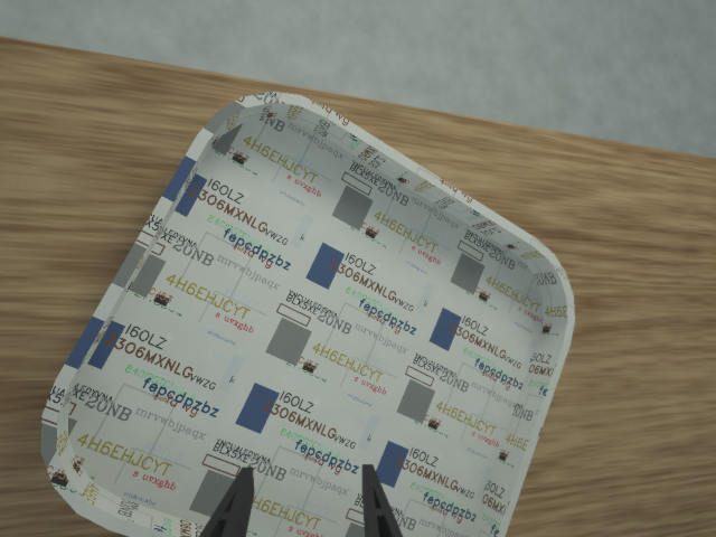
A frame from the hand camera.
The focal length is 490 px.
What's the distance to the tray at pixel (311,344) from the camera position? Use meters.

Around 0.274m.

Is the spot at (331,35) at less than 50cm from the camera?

No

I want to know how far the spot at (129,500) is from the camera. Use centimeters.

About 23.8cm.

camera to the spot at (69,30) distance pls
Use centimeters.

Somewhere near 82.4cm.

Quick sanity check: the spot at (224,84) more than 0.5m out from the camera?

No

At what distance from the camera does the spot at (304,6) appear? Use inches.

The depth is 38.2in.

